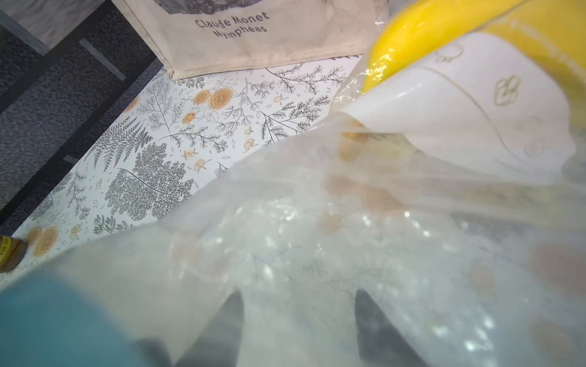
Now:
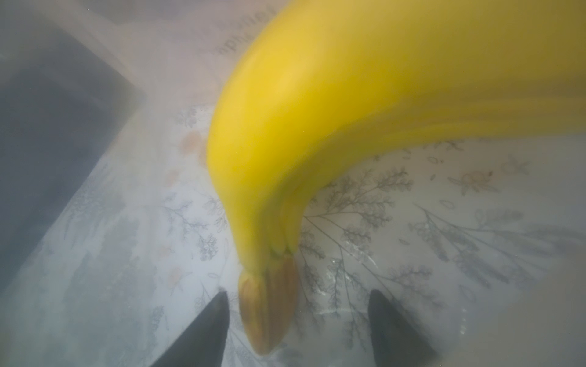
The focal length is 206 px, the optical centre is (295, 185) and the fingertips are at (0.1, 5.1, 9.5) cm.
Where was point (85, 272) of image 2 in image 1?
[123, 179]
